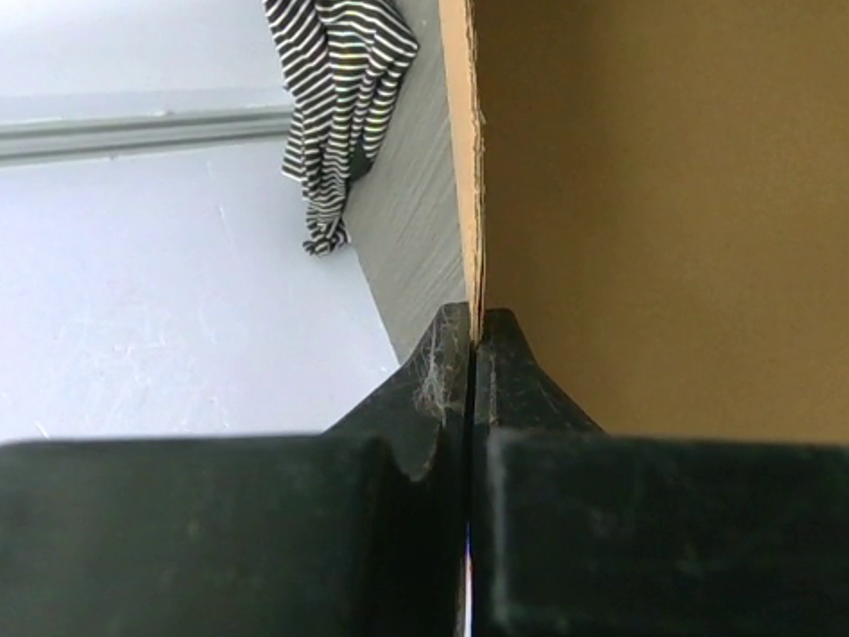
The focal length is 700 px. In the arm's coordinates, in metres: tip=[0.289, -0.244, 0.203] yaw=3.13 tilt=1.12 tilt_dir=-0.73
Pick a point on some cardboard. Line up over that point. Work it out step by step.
Cardboard: pixel (751, 178)
Where the gripper would land: (777, 246)
Error right in the image ≈ -0.007 m
Error up in the image ≈ 0.020 m
Image right, in the arm's axes = (cos(yaw), sin(yaw)) = (cos(3.13), sin(3.13)) = (-1.000, 0.012)
Image up, in the arm's axes = (-sin(yaw), cos(yaw)) = (-0.012, -1.000)
Move = error right × image right + error up × image up = -0.007 × (-1.000, 0.012) + 0.020 × (-0.012, -1.000) = (0.007, -0.020) m
Goal = tip + move = (0.289, -0.244) + (0.007, -0.020) = (0.296, -0.264) m
Distance to move = √(0.007² + (-0.020)²) = 0.021 m
Lined up already (within 0.02 m)? 0.021 ≥ 0.02, so no
